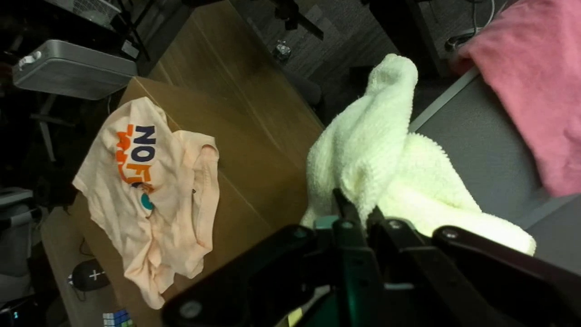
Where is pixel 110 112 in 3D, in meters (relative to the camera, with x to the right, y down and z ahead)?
(-1.346, -0.387, 2.467)

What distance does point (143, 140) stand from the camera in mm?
533

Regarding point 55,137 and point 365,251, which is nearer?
point 365,251

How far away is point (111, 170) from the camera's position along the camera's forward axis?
0.620m

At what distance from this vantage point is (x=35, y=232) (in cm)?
210.6

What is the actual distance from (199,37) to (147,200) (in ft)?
1.776

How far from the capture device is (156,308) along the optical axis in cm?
56.6

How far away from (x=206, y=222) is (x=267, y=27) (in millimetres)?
1441

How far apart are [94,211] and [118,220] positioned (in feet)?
0.298

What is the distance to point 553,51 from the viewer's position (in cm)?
22.3

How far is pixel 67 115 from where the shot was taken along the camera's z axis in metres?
2.804

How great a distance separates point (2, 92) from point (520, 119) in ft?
10.339

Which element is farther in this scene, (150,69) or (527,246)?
(150,69)

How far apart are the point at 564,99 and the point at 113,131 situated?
2.078ft

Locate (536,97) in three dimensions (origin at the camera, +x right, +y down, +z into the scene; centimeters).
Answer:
(17.4, -4.8, 23.7)

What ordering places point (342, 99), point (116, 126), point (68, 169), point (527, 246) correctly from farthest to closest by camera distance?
point (68, 169), point (342, 99), point (116, 126), point (527, 246)

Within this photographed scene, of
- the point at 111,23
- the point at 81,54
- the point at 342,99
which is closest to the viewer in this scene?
the point at 342,99

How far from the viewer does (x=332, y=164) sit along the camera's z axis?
16.3 cm

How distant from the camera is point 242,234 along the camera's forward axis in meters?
0.489

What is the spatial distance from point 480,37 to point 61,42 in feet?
7.226

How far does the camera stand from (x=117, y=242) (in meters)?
0.632

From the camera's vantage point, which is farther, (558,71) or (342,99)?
(342,99)

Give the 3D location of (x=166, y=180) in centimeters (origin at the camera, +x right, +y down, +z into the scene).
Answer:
(-19.4, 2.4, 51.5)
